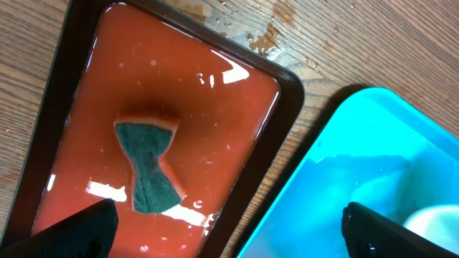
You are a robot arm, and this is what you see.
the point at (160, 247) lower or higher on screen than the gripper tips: lower
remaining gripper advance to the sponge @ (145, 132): 10.2 cm
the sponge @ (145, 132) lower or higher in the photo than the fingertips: higher
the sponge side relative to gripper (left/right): left
